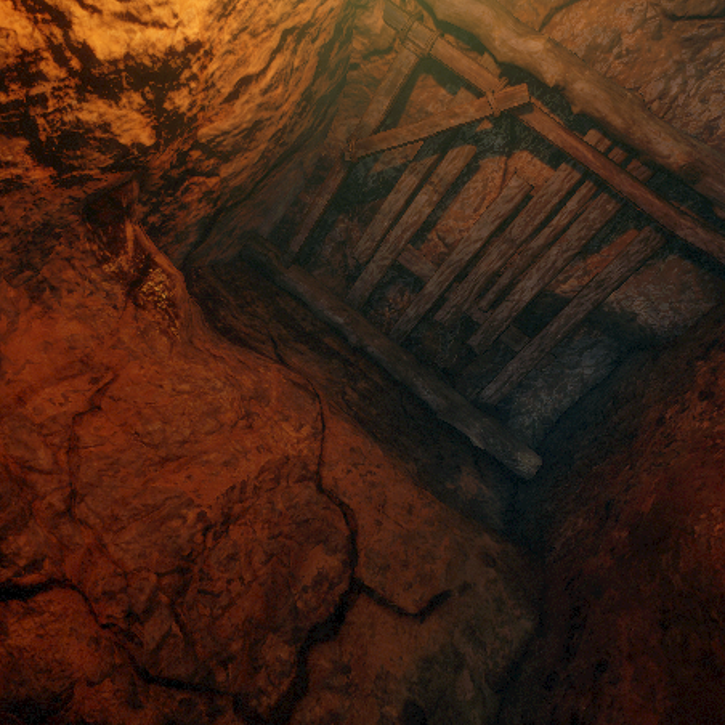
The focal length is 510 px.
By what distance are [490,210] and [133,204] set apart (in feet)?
12.0

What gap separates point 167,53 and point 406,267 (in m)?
3.75

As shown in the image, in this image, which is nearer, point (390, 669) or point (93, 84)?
point (93, 84)

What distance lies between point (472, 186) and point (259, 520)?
14.0 feet

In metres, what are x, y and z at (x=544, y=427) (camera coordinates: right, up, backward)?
(2.34, -0.82, -6.95)

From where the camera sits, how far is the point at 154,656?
2911 mm

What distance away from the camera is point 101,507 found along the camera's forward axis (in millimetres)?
3153

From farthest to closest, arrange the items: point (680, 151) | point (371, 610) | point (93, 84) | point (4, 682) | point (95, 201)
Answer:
1. point (680, 151)
2. point (371, 610)
3. point (95, 201)
4. point (93, 84)
5. point (4, 682)

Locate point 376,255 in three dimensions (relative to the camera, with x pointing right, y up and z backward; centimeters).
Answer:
(15, 132, -623)

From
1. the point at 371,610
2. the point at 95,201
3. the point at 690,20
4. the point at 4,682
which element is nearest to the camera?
the point at 4,682

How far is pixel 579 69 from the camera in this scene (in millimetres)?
4709

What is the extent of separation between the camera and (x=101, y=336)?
3928 mm

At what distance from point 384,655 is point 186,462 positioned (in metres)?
1.98

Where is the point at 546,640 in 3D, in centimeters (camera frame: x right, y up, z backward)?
(133, -203, -400)

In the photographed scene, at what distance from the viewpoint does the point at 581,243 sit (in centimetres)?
548

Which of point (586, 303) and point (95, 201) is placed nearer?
point (95, 201)

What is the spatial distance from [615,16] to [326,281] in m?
4.17

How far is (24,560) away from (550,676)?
11.2 feet

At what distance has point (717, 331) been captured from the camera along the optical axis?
4.88m

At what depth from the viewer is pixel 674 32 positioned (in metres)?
5.06

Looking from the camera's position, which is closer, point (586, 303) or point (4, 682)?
point (4, 682)

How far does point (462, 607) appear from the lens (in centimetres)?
419

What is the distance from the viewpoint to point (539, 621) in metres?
4.19
